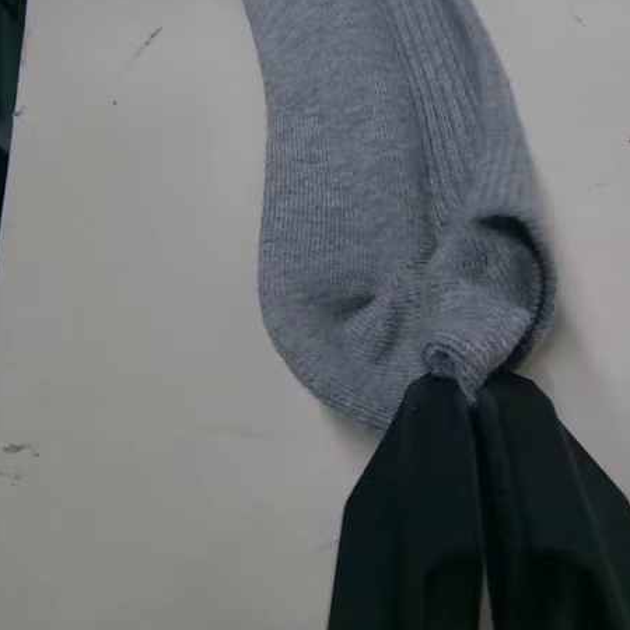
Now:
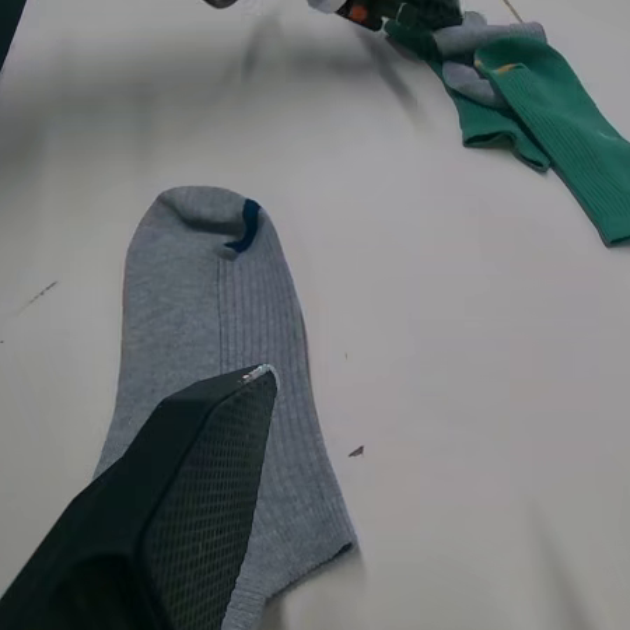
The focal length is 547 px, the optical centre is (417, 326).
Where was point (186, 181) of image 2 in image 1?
out of view
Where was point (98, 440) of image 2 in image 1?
[260, 184]
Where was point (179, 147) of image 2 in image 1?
out of view
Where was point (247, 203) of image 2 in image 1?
out of view
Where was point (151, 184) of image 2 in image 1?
out of view
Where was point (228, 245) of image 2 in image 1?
out of view
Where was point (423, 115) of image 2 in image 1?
out of view
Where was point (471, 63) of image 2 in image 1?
out of view
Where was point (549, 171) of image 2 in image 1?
out of view
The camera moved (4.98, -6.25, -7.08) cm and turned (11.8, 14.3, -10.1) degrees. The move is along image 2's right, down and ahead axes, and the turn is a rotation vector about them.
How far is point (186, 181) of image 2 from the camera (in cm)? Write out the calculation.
Same point in image 1: out of view, so can't triangulate
Estimated depth: about 30.3 cm
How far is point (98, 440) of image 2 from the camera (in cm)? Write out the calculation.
Same point in image 1: (260, 184)
Lens distortion: small
Corrected for the turn = (260, 184) rotated by (-11.8, -14.3, 10.1) degrees = (128, 252)
Disparity in y = 252 - 440 = -188 px
Pixels from centre = 252 - 326 = -74 px
Depth = (focal length * move down - pixels from centre * move ahead) / disparity = (547 * (-6.25) - (-74) * (-7.08)) / (-188) = (-3418.75 - 523.92) / (-188) = -3942.67 / (-188) = 21.0 cm
